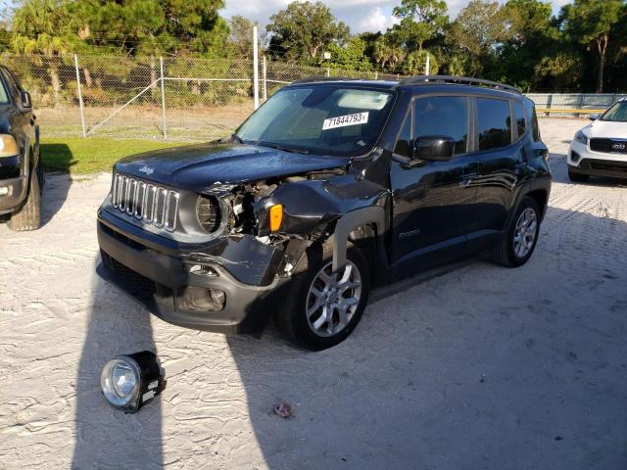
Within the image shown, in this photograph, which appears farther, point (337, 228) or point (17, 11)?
point (17, 11)

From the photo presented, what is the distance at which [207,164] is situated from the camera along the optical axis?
11.5ft

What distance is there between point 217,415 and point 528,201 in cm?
417

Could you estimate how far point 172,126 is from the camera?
19.5 meters

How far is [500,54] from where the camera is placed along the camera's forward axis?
51.3 metres

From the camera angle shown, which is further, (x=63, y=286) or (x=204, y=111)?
(x=204, y=111)

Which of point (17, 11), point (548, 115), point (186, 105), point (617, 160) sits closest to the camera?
point (617, 160)

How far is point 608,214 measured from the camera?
26.4 ft

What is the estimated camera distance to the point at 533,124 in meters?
5.77

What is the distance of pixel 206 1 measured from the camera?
28.2 metres

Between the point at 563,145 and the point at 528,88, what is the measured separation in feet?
114

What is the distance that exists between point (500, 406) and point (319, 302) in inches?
51.4

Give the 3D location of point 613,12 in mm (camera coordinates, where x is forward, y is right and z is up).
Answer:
(40969, 23568, 17493)

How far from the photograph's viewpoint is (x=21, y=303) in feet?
14.0

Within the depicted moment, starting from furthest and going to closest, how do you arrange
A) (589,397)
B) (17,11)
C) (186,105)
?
(17,11) > (186,105) > (589,397)

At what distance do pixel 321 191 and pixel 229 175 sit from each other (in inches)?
23.6

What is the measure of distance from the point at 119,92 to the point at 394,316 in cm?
1730

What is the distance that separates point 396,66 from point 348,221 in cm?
5076

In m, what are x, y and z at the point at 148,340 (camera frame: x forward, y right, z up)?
(3.77, -1.19, -0.76)

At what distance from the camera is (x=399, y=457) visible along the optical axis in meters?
2.70

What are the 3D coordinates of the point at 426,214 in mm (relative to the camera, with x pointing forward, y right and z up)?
(4219, 915, 162)

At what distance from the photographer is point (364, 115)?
4.08 meters

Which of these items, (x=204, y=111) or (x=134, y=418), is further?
(x=204, y=111)
